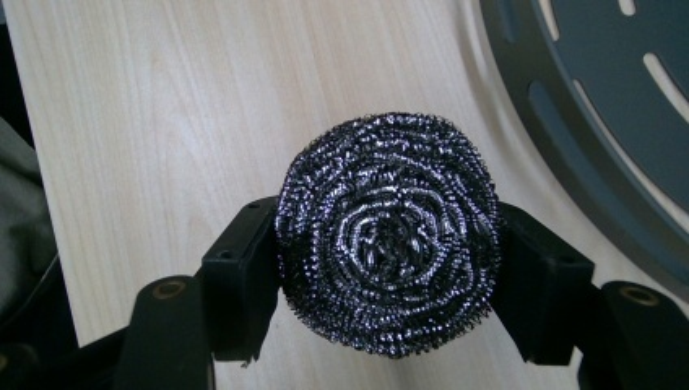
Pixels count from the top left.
Q1. Is the breadth of the round steel wool scourer seen at (389, 223) smaller than 2.2 inches? (yes/no)
A1. Yes

